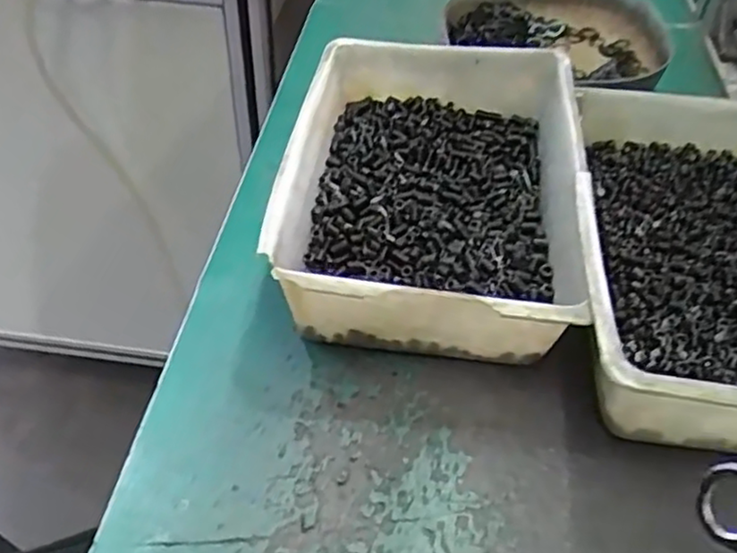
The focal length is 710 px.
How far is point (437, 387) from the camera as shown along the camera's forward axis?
30.6cm

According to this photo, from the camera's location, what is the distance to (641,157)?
36.9cm

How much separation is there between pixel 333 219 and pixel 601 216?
5.01 inches

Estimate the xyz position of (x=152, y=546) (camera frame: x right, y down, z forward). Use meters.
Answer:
(-0.079, 0.098, 0.257)

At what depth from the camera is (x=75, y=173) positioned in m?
0.81

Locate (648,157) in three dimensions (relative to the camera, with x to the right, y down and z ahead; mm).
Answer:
(146, -62, 369)

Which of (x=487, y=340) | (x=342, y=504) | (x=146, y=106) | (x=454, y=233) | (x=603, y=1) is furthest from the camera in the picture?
(x=146, y=106)

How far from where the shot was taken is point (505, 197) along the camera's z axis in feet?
1.22

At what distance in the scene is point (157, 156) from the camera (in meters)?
0.81

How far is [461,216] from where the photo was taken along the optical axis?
1.173 ft

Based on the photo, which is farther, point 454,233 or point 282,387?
point 454,233

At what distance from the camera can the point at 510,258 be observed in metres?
0.33

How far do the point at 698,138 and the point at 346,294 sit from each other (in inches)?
8.73

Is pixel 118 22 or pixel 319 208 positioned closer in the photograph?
pixel 319 208

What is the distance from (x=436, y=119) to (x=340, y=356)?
0.531 ft

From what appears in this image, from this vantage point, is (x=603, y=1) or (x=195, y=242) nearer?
(x=603, y=1)

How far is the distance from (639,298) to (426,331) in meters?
0.09

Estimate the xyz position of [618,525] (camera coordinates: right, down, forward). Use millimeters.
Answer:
(93, 92, 263)

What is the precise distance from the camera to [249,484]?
0.27 meters

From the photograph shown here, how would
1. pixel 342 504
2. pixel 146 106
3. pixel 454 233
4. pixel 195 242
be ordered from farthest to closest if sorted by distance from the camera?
1. pixel 195 242
2. pixel 146 106
3. pixel 454 233
4. pixel 342 504

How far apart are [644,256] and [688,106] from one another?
10.1cm

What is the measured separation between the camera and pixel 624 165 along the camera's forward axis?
0.36 meters

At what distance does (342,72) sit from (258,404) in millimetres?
208
